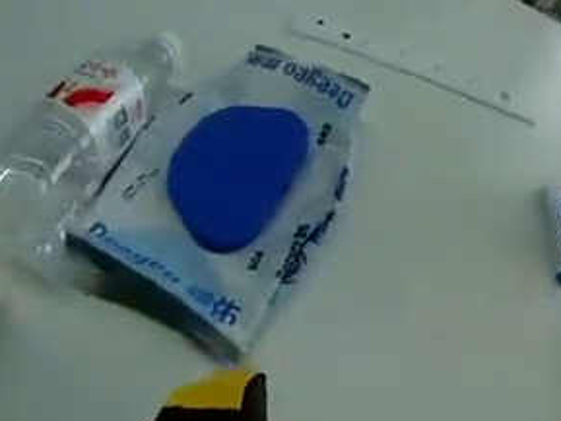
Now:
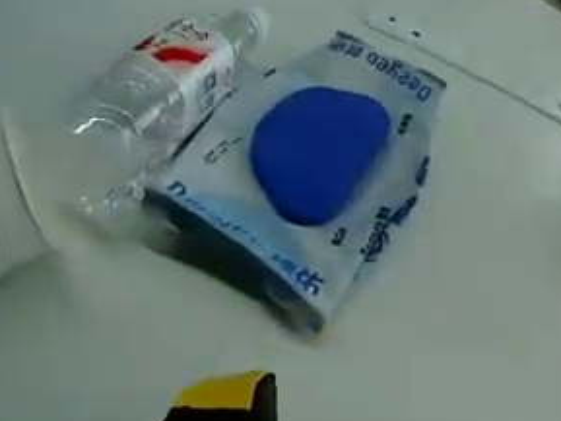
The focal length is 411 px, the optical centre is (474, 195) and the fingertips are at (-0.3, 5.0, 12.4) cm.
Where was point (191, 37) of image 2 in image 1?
[99, 76]
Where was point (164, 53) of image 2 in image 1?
[74, 97]
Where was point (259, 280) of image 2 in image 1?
[177, 314]
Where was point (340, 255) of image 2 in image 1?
[256, 280]
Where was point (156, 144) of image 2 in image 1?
[74, 188]
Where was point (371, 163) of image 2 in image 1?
[290, 180]
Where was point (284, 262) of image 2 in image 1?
[200, 294]
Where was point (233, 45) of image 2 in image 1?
[142, 78]
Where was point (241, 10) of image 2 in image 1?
[155, 38]
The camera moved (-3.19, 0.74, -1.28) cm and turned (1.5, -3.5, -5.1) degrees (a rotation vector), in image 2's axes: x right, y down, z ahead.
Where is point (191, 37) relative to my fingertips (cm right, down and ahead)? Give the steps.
Same point in image 1: (99, 76)
Lens distortion: too large to triangulate
Depth ≈ 16.7 cm
Right of the camera ≈ -14.9 cm
Down from the camera ≈ -8.3 cm
Offset = (right, down, depth) - fingertips = (-14.9, -8.3, 16.7) - (-0.3, 5.0, 12.4) = (-14.6, -13.3, 4.3) cm
Between the fingers? no
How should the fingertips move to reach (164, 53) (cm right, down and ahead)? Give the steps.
Same point in image 1: (74, 97)
Lens distortion: too large to triangulate
Depth ≈ 15.1 cm
Right of the camera ≈ -15.4 cm
Down from the camera ≈ -7.0 cm
Offset = (right, down, depth) - fingertips = (-15.4, -7.0, 15.1) - (-0.3, 5.0, 12.4) = (-15.1, -12.0, 2.7) cm
Between the fingers? no
